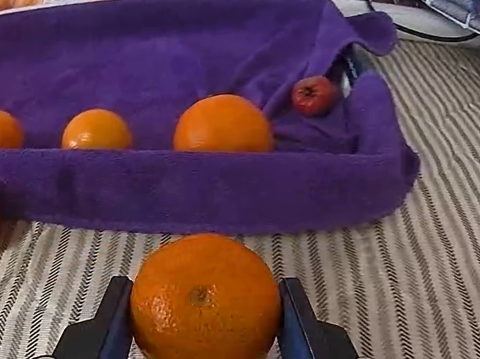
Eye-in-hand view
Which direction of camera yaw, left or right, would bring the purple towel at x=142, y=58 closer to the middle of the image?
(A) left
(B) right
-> A
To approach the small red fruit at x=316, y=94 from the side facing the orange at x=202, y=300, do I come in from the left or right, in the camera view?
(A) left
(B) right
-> A
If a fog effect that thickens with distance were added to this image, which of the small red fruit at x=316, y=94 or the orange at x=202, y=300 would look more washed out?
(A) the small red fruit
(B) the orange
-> A
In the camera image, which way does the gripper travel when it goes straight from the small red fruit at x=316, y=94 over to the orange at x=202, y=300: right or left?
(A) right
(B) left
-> B
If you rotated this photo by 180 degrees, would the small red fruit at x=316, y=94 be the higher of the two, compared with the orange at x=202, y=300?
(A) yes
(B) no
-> B
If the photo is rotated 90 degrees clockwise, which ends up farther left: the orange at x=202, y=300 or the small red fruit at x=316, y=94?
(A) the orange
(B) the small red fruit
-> A
